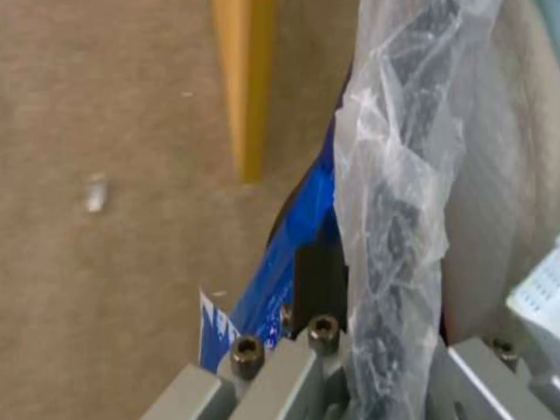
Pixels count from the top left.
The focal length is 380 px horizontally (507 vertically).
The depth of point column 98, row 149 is 48 cm.
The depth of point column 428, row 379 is 9 cm.
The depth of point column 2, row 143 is 47 cm.
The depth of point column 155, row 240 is 44 cm.
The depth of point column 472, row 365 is 8 cm.
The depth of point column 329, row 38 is 58 cm.
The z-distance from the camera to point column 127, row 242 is 44 cm.
